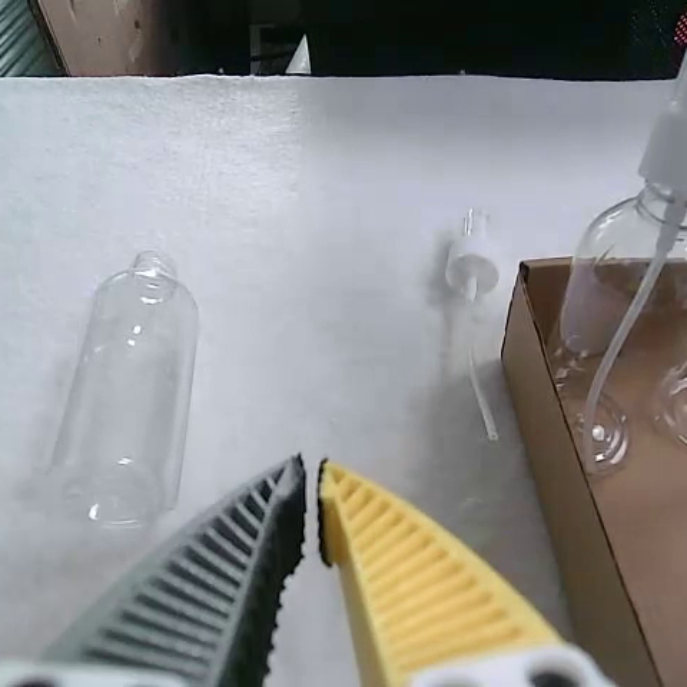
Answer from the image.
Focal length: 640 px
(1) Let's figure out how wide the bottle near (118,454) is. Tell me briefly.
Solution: Something like 4.9 centimetres.
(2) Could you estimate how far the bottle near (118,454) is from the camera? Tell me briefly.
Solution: Approximately 23.9 centimetres.
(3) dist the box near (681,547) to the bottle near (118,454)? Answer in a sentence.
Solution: It comes to 19.7 centimetres.
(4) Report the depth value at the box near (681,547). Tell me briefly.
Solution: Maybe 21.1 centimetres.
